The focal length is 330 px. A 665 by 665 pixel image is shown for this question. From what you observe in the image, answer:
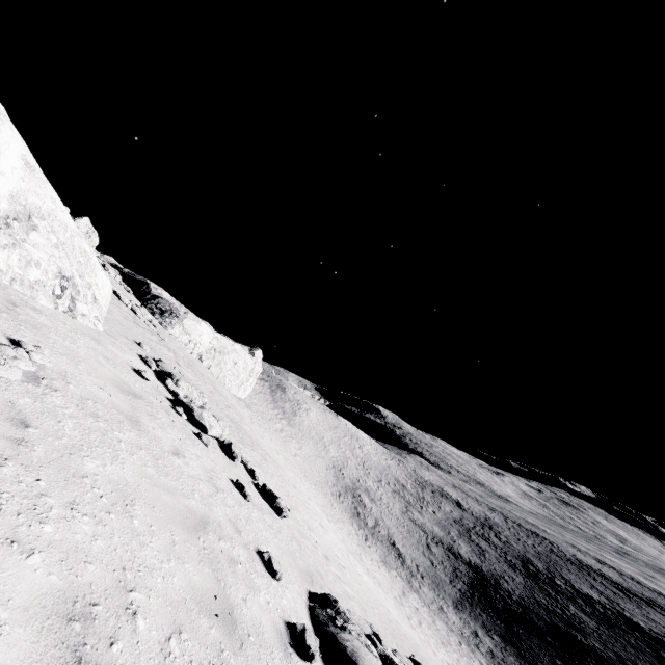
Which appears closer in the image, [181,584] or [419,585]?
[181,584]

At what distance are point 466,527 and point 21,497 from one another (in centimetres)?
7635

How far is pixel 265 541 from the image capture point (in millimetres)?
7398

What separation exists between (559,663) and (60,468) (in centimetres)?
5164

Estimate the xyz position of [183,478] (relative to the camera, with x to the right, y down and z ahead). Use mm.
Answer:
(-2834, 2775, 6320)

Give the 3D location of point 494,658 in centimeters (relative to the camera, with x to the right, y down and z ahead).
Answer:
(1533, 3091, 3155)

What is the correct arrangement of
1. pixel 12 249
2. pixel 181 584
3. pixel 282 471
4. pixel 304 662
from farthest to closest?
pixel 282 471, pixel 12 249, pixel 304 662, pixel 181 584

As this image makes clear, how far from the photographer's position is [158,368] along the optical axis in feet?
41.7

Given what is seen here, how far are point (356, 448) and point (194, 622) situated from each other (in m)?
75.5

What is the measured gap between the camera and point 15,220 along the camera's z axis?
7.61m

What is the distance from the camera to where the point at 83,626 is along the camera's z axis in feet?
7.84

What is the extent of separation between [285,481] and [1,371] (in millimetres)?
16289

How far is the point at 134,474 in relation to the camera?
4852 mm

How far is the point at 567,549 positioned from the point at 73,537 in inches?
4151

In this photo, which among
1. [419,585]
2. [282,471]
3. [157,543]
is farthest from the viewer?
[419,585]

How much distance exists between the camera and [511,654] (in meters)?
33.4

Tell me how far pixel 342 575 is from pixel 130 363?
1068 cm

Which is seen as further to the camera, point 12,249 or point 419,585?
point 419,585

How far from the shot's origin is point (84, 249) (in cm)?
1034

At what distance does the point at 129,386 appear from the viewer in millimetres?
8359

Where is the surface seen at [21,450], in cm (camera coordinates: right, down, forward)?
(-311, 118, 332)

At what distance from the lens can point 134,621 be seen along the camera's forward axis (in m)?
2.78

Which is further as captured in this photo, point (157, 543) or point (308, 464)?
point (308, 464)
